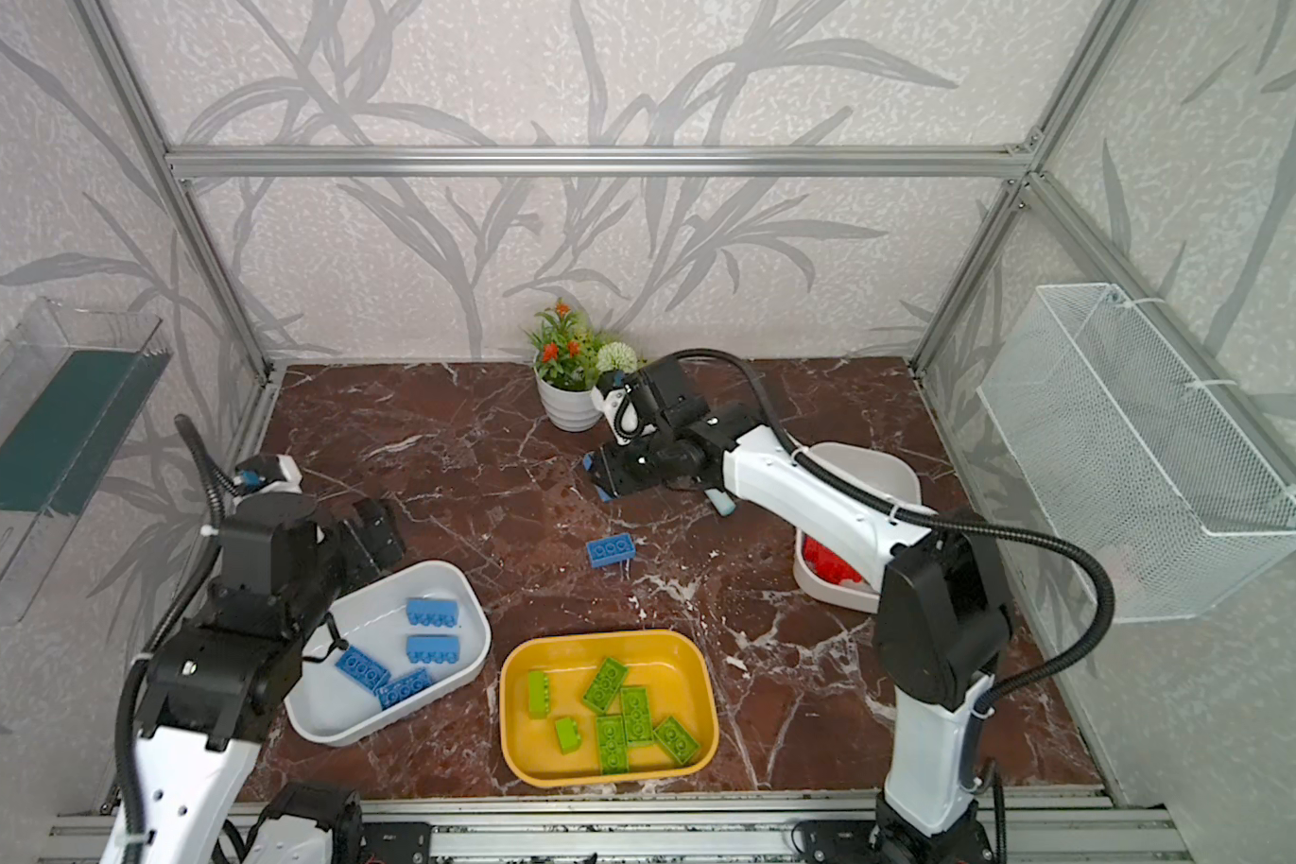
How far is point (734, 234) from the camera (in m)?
1.082
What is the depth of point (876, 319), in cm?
121.3
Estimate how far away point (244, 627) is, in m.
0.502
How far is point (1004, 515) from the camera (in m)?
1.051
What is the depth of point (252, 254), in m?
1.094
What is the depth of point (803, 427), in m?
1.155
